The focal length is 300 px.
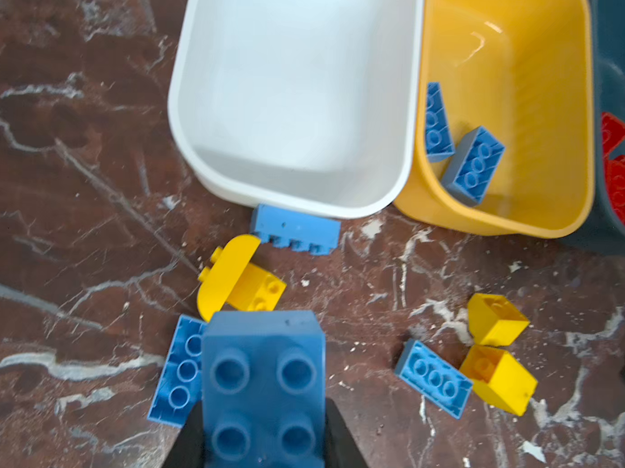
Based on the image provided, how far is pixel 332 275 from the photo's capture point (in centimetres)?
26.2

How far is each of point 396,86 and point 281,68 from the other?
0.099 m

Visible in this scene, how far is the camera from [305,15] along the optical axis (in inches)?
11.34

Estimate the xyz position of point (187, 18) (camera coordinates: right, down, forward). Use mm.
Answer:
(-78, -124, 181)

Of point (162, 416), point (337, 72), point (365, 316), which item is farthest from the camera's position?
point (337, 72)

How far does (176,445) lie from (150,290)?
0.539ft

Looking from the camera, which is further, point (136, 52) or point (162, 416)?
point (136, 52)

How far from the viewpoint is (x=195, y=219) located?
0.227 m

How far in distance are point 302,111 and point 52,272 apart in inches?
9.03

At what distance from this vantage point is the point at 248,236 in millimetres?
209

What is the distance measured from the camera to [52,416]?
0.566 ft

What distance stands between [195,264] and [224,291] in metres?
0.042

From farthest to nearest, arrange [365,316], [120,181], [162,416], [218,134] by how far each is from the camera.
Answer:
[365,316] → [218,134] → [120,181] → [162,416]

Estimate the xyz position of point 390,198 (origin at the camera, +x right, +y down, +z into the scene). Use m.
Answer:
(0.050, -0.021, 0.214)

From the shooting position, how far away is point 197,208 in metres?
0.229

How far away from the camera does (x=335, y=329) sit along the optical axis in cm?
25.5

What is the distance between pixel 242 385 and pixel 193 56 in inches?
7.78

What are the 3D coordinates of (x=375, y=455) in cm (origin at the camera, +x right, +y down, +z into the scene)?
(4.9, 16.8, 25.0)

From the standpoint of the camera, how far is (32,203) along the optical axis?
18.7 cm

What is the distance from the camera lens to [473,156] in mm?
305

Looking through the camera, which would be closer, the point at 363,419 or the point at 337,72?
the point at 363,419

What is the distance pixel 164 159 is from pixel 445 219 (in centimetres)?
23.0

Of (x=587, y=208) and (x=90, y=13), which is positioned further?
(x=587, y=208)
